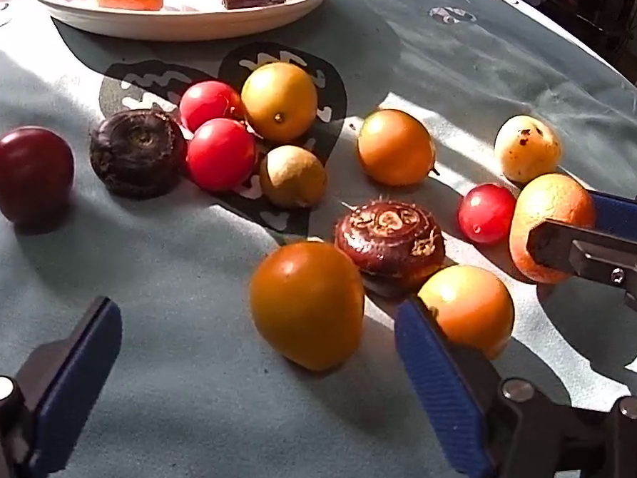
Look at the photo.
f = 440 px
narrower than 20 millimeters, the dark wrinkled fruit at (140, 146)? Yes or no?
No
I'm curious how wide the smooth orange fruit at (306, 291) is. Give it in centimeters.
About 3.5 centimeters across.
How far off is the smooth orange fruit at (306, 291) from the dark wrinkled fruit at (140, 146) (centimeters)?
My estimate is 9.9 centimeters.
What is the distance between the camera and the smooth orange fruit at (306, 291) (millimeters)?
126 millimeters.
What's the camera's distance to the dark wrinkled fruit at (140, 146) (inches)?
About 7.2 inches from the camera.
